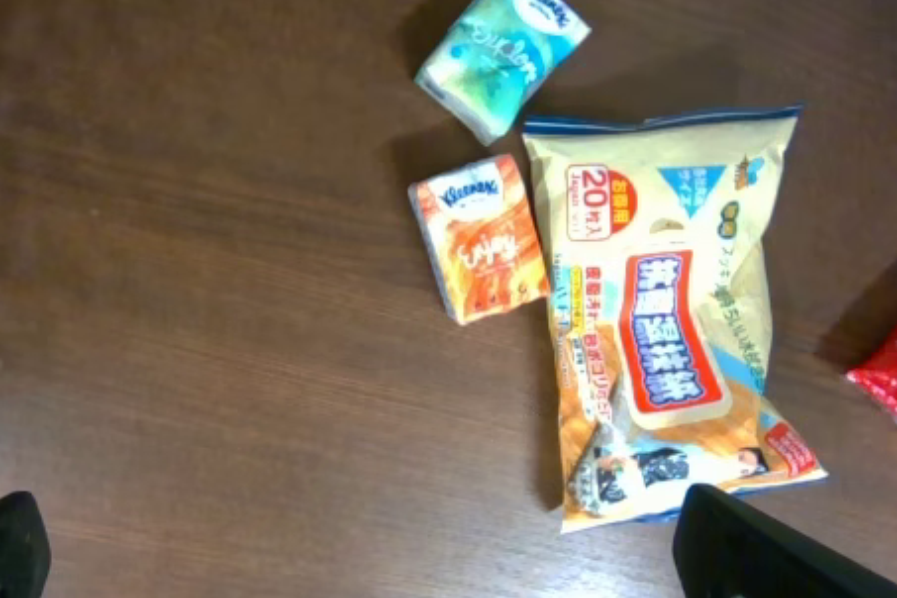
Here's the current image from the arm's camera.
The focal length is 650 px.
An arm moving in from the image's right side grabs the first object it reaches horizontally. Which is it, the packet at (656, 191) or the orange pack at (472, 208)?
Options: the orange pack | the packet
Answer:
the packet
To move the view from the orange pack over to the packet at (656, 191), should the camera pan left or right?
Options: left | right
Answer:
right
